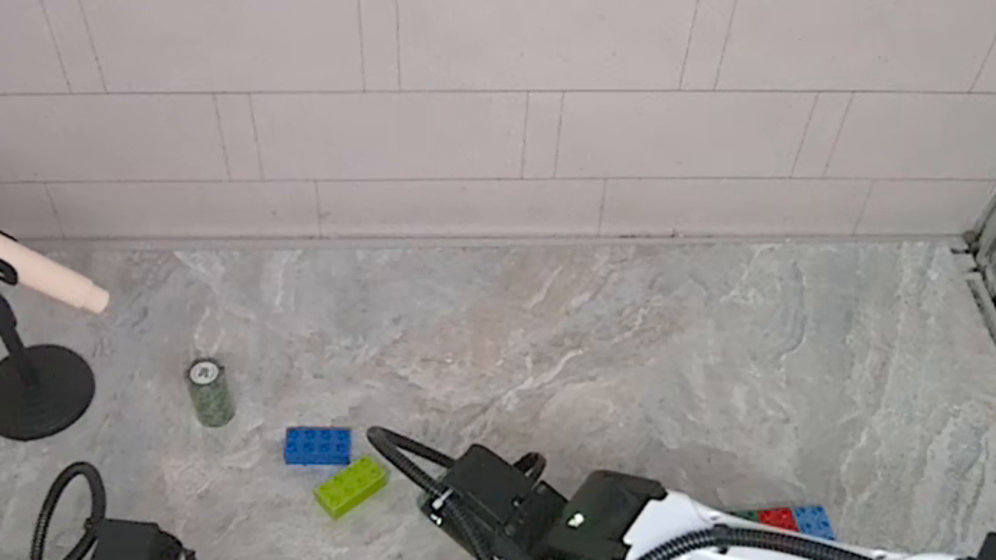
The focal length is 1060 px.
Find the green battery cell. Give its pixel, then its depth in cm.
(207, 380), 101.1 cm
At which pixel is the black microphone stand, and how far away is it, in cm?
(36, 393), 105.7 cm
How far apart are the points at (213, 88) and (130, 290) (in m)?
0.245
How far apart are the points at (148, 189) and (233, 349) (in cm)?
22.9
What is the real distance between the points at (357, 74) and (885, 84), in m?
0.545
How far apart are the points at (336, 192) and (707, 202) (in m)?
0.425
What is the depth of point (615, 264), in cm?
119.8
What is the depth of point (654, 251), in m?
1.203
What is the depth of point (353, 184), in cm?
118.8
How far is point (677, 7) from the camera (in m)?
1.026
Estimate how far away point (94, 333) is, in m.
1.129
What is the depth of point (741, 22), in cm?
103.5
